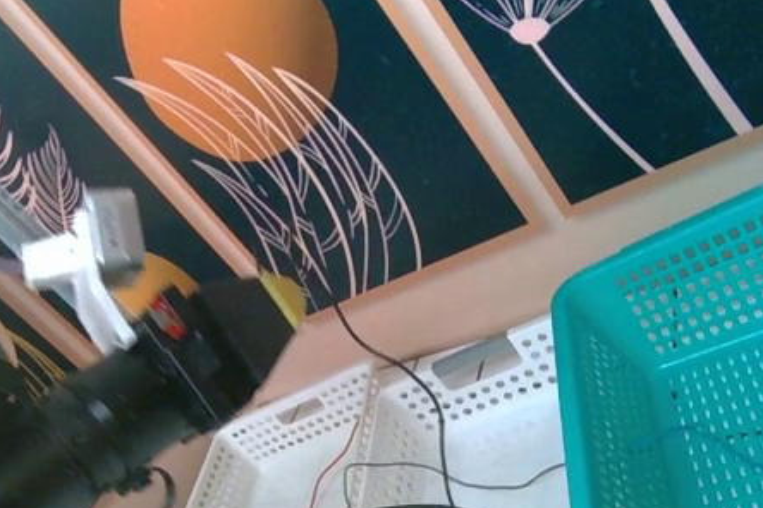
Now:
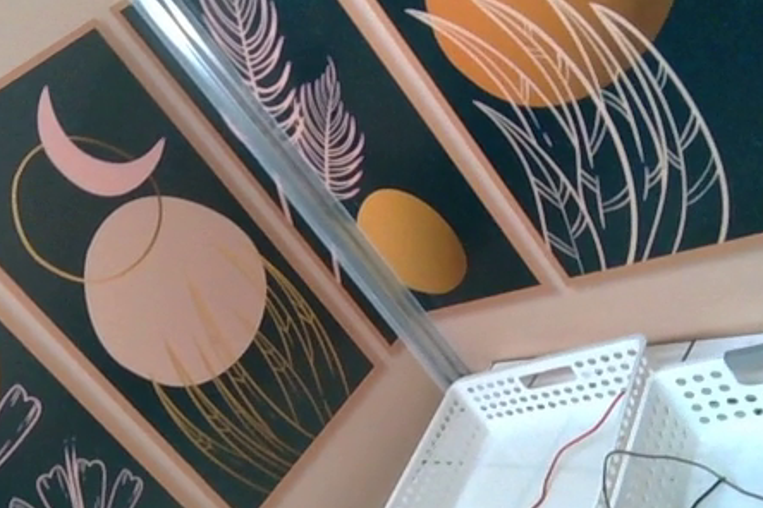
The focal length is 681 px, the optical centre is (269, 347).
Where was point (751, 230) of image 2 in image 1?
[439, 256]
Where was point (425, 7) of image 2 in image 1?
[131, 74]
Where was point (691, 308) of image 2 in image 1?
[409, 329]
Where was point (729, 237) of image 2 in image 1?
[424, 264]
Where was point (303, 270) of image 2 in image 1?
[57, 340]
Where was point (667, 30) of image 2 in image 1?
[338, 89]
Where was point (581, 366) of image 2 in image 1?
[326, 395]
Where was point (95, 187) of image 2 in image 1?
out of view
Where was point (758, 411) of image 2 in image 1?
[467, 410]
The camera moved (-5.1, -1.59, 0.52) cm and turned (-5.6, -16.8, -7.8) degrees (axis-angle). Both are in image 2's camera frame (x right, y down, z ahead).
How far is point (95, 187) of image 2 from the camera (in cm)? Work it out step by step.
Same point in image 1: out of view, so can't triangulate
Depth by eye ≈ 85.4 cm
